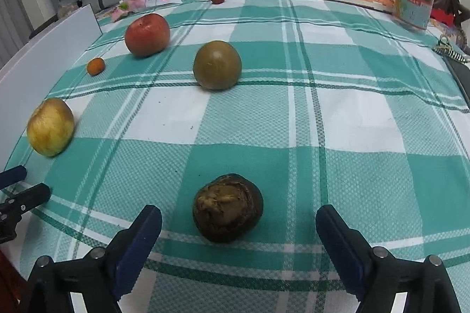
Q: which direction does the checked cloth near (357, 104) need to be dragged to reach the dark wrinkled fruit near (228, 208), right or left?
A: left
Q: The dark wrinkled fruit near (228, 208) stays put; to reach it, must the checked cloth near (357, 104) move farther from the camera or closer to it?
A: closer
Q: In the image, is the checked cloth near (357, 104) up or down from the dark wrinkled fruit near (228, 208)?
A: up
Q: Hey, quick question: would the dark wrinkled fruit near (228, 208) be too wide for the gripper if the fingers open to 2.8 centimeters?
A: Yes.
